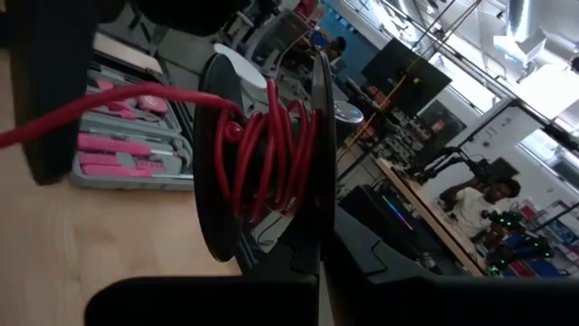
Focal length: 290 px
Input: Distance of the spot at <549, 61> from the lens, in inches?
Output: approximately 146.8 inches
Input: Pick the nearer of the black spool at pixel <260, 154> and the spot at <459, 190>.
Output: the black spool at pixel <260, 154>
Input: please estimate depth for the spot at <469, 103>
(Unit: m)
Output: approximately 4.427 metres
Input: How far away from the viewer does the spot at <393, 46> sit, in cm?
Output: approximately 252.6 centimetres
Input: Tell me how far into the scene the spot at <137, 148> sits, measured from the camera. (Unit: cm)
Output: approximately 45.6 centimetres
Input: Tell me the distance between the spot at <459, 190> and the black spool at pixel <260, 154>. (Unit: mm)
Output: approximately 3314 millimetres
